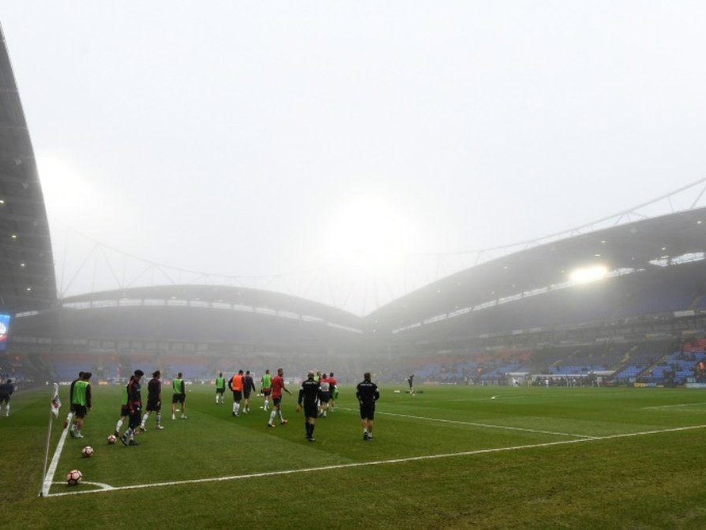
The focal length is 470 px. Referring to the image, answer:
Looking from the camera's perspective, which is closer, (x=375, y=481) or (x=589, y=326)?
(x=375, y=481)

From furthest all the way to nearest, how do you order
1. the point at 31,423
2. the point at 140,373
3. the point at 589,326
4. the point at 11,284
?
the point at 589,326 > the point at 11,284 > the point at 31,423 > the point at 140,373

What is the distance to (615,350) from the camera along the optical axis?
6449cm

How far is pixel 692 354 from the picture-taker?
53.2 meters

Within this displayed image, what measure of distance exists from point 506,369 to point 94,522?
238 ft

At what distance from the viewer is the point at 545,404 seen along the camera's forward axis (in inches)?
990

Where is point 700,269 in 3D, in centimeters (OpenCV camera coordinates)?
(4636, 64, 6420)

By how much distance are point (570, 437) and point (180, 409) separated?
61.3 feet

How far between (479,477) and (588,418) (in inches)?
453

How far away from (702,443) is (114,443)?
14.9m

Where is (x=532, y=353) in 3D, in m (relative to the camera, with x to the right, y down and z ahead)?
(28.69, 14.10, 76.33)

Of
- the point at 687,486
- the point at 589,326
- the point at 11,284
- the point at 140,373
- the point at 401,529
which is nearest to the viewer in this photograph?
the point at 401,529

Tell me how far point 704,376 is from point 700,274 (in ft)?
79.7

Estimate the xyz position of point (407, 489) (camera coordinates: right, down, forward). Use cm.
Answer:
(86, 360, 759)

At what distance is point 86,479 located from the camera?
28.8ft

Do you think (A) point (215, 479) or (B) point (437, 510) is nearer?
(B) point (437, 510)

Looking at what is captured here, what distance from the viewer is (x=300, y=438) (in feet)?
44.7

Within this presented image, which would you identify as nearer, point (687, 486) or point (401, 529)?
point (401, 529)

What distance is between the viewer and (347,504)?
6781 mm

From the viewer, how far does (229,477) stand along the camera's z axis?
28.3ft

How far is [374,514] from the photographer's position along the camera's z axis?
250 inches

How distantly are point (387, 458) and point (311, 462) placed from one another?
5.49ft

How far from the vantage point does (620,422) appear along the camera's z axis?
1608 cm
